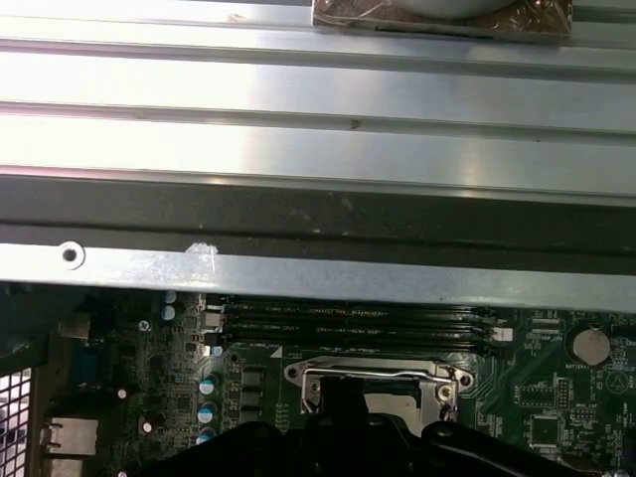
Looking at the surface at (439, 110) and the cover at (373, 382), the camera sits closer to the cover at (373, 382).
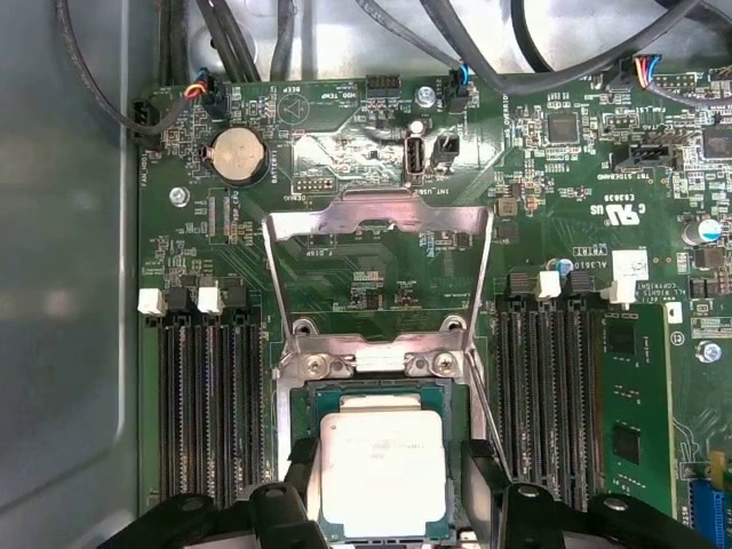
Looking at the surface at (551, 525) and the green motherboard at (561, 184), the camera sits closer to the surface at (551, 525).
